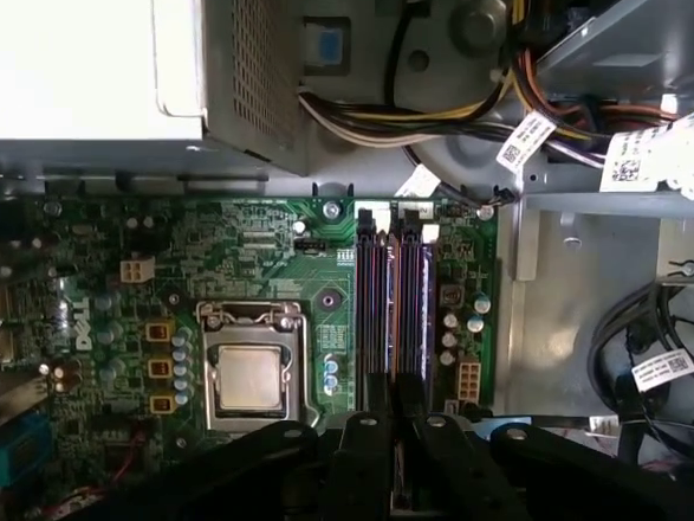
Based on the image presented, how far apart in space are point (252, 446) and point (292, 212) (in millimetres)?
135

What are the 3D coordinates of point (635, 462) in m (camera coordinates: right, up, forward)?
(0.128, -0.089, 0.201)

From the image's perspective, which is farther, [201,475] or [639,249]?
[639,249]

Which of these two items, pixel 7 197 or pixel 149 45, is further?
pixel 7 197

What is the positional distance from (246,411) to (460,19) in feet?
0.705

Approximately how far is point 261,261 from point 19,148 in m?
0.135

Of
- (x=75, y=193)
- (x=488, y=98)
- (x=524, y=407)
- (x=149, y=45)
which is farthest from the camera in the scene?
(x=524, y=407)

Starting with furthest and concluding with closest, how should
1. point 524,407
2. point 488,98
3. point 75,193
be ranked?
point 524,407, point 75,193, point 488,98

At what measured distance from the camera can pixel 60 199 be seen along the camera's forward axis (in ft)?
0.736

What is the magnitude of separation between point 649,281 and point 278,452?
0.224m

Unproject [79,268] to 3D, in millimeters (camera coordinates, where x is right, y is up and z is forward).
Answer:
(-130, -4, 228)

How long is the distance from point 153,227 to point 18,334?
0.292 ft

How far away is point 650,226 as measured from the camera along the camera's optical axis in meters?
0.237

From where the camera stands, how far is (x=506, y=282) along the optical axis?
0.234m

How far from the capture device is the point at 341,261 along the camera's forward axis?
22.4 centimetres

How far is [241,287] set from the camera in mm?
227

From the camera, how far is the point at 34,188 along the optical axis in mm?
223

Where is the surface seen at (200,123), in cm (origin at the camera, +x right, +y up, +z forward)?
(-2.4, 2.2, 7.7)

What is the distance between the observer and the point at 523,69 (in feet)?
0.570

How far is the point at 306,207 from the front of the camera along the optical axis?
22.2 cm

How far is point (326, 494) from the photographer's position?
0.082 metres

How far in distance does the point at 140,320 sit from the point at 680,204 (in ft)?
0.731

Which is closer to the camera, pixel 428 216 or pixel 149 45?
pixel 149 45
